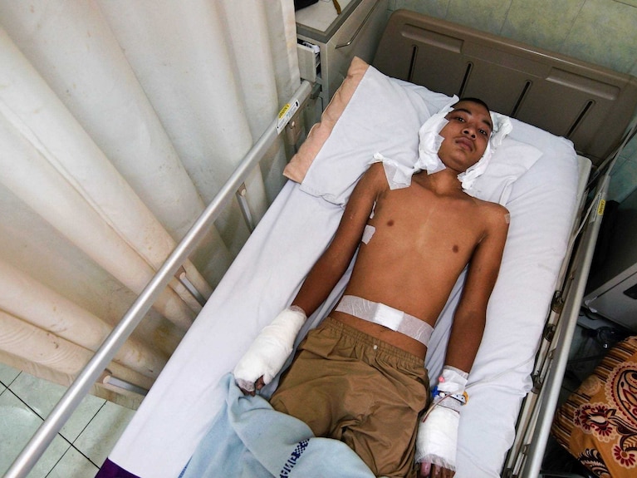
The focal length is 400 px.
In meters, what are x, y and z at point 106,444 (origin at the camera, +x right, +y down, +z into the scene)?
(-0.99, 0.96, 1.91)

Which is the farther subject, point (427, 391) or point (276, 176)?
point (276, 176)

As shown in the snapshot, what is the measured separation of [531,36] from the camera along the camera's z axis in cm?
185

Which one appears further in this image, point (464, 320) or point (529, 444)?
point (464, 320)

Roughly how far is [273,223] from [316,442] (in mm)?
867

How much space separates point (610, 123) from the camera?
170 cm

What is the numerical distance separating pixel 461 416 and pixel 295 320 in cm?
63

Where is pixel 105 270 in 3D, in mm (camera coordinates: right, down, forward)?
(-640, 95, 1221)

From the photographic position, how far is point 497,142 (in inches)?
66.9

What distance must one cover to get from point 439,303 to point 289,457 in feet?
2.41

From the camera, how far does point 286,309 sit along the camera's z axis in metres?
1.40

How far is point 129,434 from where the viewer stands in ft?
4.07

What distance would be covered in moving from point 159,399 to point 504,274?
1.31 meters

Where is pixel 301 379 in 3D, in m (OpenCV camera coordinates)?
(-0.06, 0.45, 1.28)

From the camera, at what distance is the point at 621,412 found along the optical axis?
1.42 m

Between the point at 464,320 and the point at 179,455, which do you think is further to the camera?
the point at 464,320

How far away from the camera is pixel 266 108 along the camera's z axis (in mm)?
1482

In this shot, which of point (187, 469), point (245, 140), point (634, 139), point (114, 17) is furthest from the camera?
point (634, 139)

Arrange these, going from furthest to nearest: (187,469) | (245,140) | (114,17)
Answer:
(245,140) → (187,469) → (114,17)

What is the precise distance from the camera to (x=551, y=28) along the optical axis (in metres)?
1.78

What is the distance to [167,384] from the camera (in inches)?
51.4

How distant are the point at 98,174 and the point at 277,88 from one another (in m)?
0.88

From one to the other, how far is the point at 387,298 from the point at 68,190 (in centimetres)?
102
